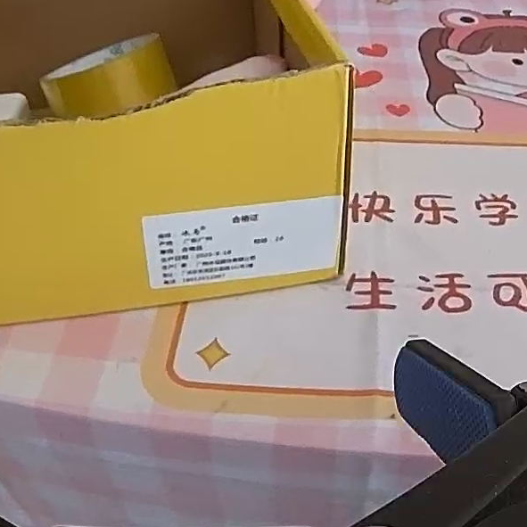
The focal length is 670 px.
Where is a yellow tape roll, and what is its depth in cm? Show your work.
Location: (108, 84)
Edge pixels: (47, 103), (168, 61)
Apparent size = √((168 − 47)² + (103 − 61)²) = 128 px
Actual size ≈ 7.7 cm
Depth = focal length × actual size / apparent size = 670 × 7.7 / 128 = 40.3 cm
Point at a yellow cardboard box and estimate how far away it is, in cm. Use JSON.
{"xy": [77, 213], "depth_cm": 27.6}
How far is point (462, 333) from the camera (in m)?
0.283
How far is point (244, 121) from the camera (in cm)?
25.7
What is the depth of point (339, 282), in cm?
31.7
